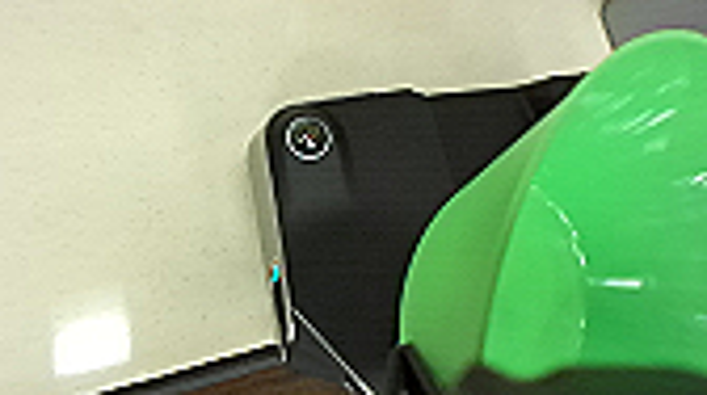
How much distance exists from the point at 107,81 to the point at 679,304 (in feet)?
2.914

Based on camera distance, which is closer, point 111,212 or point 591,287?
point 591,287

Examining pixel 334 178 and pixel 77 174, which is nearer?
pixel 334 178

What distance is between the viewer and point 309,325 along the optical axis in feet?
1.334

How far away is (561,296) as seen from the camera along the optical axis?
0.598 ft

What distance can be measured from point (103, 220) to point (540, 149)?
75.7cm

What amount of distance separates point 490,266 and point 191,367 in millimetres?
777

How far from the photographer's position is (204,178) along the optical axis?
28.80 inches

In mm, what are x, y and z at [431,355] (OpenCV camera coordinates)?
(34, 69, 167)

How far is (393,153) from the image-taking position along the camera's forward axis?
1.643 ft

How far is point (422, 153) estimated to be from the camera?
1.659 ft

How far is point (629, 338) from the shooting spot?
17.8 centimetres

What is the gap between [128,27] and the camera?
0.771 meters

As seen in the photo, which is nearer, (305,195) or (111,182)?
(305,195)

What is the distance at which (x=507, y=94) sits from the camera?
65.7cm

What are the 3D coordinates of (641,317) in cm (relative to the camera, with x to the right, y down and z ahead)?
(13.4, 5.6, 17.7)

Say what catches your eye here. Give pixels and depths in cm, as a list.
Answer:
- bright green bowl [591,233]: 18.2 cm

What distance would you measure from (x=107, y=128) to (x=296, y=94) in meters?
0.363
